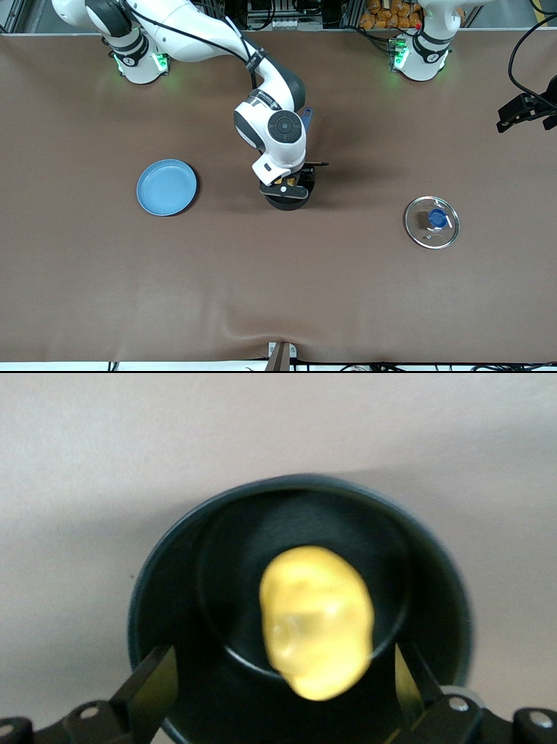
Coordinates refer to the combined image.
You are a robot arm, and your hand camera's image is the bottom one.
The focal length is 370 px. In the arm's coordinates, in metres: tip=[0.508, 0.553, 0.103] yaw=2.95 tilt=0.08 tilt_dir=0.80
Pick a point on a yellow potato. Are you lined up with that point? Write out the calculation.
Yellow potato: at (316, 619)
Spot straight below the gripper: (294, 606)
Error right in the picture ≈ 0.013 m
Error up in the picture ≈ -0.007 m
Picture right, in the arm's axes = (cos(yaw), sin(yaw)) = (cos(2.95), sin(2.95)) = (-0.982, 0.190)
Picture up, in the arm's axes = (-sin(yaw), cos(yaw)) = (-0.190, -0.982)
Move = error right × picture right + error up × picture up = 0.013 × (-0.982, 0.190) + (-0.007) × (-0.190, -0.982) = (-0.011, 0.009) m
New position = tip + move = (0.508, 0.553) + (-0.011, 0.009) = (0.497, 0.562) m
Distance to move = √((-0.011)² + 0.009²) = 0.014 m
Lined up (within 0.02 m)? 0.014 < 0.02, so yes
